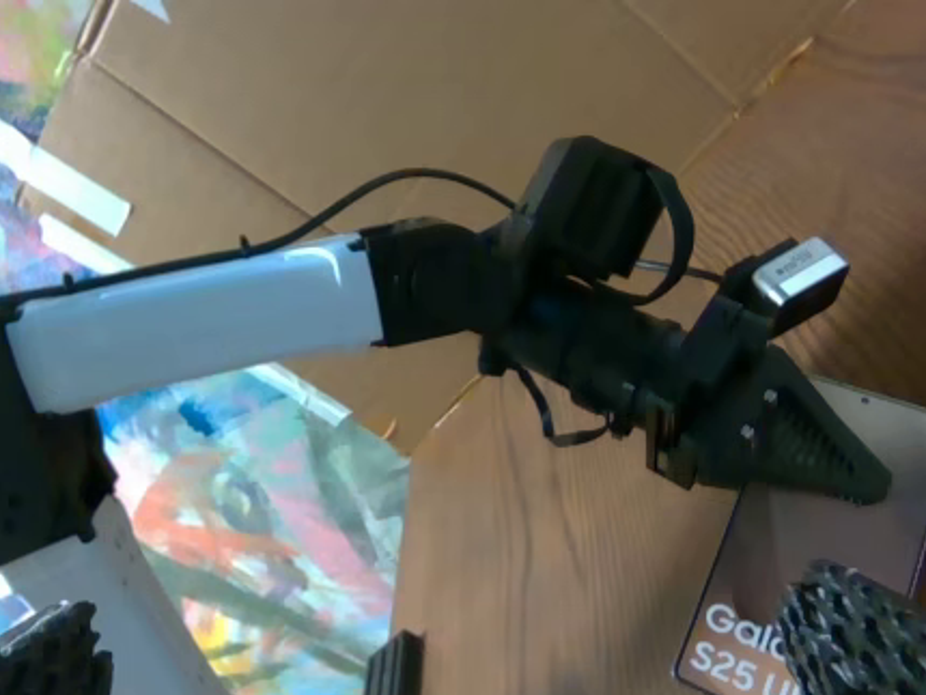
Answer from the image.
what's the side-to-side gap from the fingers to the phone
In centimeters, please. No need to be exact. Answer in a sentence.
To line the gripper up with the phone, it needs to move 18 cm to the right.
Please estimate how far the phone lies ahead of the gripper tips along its pointing axis. In centimeters, please. No need to be exact. Answer in a sentence.
The phone lies ahead of the gripper tips, along the gripper axis, by 20 cm.
